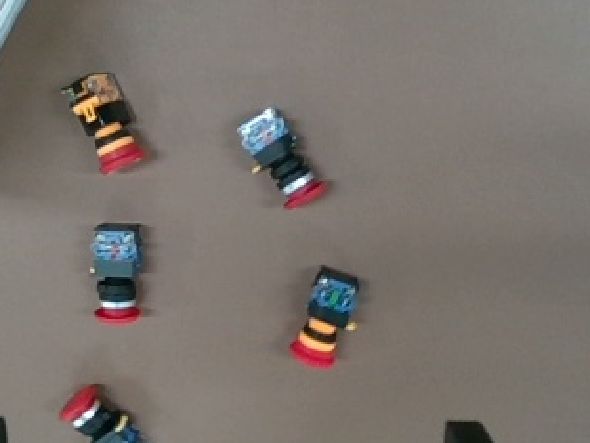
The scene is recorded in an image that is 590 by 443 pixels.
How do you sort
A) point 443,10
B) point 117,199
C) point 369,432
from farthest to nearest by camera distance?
1. point 369,432
2. point 117,199
3. point 443,10

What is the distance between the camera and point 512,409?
64.2 cm

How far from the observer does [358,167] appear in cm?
59.9

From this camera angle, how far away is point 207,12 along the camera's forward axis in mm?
574

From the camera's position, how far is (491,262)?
0.614 metres

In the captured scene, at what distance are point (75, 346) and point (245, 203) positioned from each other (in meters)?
0.195

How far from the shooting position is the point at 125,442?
2.081ft

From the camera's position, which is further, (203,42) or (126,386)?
(126,386)

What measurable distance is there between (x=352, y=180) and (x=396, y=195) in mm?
38

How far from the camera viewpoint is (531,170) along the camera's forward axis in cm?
59.7

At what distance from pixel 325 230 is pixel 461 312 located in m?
0.132

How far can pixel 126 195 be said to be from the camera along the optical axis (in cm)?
60.8

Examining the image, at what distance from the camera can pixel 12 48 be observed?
1.914 feet

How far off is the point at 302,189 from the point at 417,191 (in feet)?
0.311

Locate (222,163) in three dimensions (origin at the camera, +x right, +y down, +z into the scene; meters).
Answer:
(-0.059, -0.048, 0.600)

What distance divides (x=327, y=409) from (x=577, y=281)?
0.235 m

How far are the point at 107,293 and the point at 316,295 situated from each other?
0.168 m

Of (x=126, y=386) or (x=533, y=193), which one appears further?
(x=126, y=386)

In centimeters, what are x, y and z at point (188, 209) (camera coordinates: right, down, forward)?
(-8.8, -1.1, 60.9)

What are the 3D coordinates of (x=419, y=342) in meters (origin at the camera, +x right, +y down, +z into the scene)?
(0.104, 0.101, 0.630)

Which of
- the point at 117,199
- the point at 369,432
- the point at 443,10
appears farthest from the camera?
the point at 369,432

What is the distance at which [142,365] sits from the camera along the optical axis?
2.101 feet
